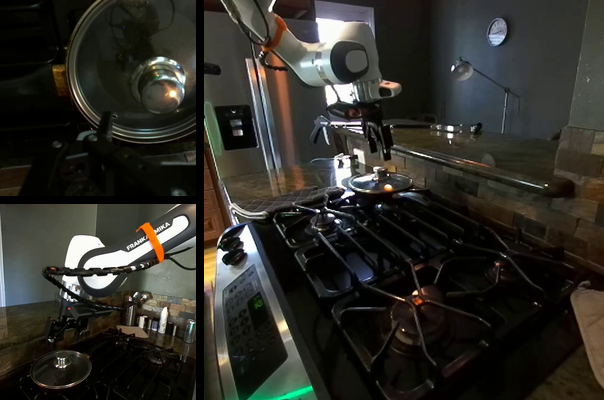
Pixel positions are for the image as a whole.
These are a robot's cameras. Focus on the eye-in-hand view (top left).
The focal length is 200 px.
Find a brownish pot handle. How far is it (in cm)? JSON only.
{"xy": [59, 80], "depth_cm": 23.1}
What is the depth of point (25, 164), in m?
0.42
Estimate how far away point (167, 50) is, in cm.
22.7
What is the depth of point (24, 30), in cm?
26.1
